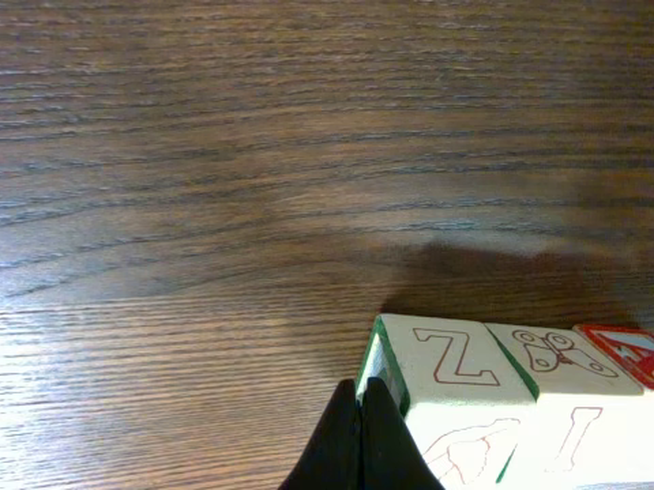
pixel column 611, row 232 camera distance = 11.6 cm
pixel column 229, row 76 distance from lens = 9.0 cm
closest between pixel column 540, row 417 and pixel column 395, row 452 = pixel column 395, row 452
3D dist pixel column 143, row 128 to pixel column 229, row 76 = 2.0 cm
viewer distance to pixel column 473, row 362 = 10.2 cm
